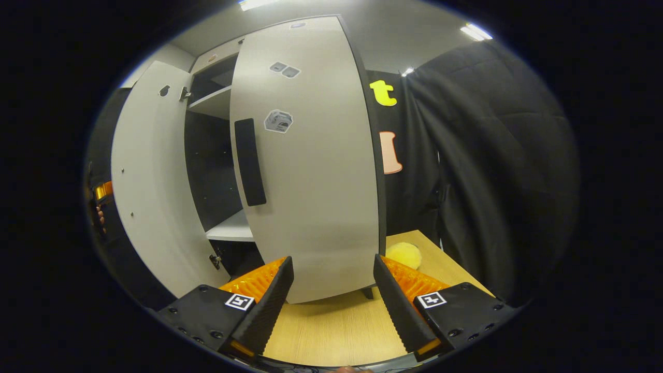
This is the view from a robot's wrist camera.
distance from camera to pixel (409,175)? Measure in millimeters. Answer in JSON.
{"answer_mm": 1040}
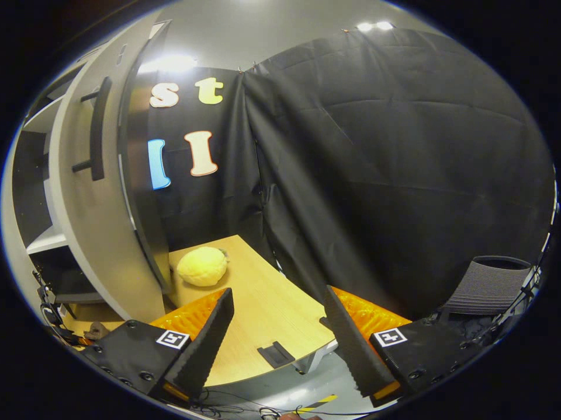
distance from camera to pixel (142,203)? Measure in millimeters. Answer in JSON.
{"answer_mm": 369}
